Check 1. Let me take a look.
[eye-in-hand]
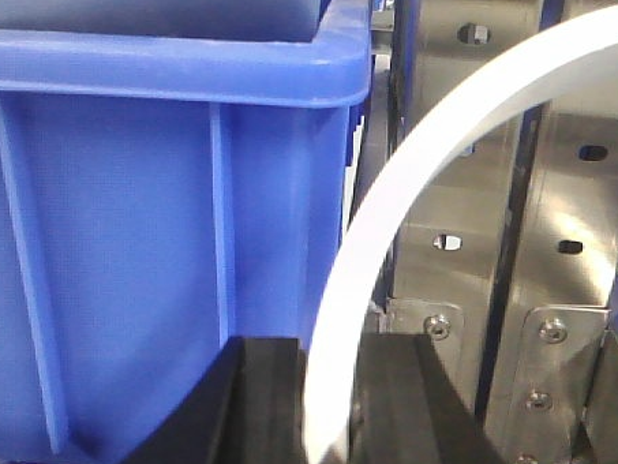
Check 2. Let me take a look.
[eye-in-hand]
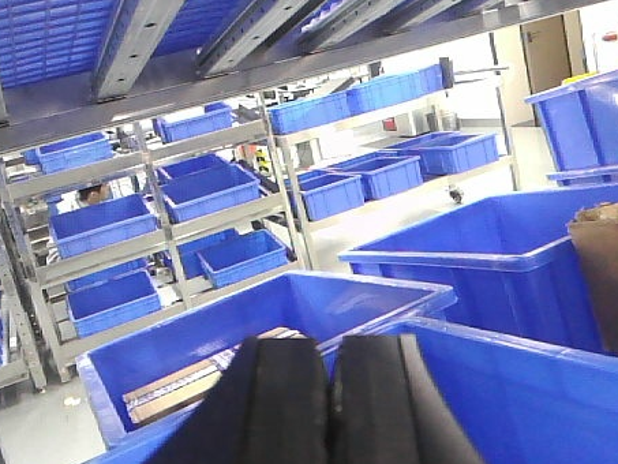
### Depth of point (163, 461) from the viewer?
81 millimetres.

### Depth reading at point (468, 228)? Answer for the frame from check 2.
1195 millimetres.

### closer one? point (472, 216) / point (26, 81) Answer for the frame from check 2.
Point (26, 81).

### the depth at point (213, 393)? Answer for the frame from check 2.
96 millimetres.

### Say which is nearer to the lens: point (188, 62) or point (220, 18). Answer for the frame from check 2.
Point (220, 18).

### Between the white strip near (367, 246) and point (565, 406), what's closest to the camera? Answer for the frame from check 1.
The white strip near (367, 246).

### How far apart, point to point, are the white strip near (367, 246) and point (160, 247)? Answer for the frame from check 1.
139 millimetres.

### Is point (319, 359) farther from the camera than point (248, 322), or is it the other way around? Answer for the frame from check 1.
Point (248, 322).

